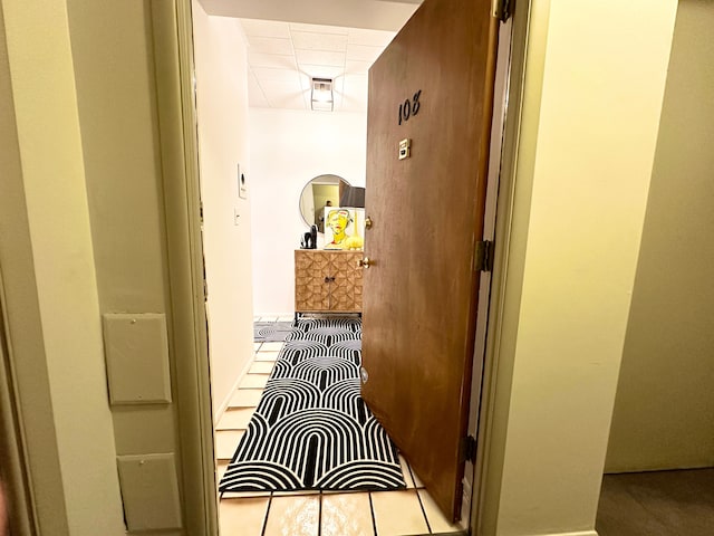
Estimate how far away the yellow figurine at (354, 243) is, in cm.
361.0
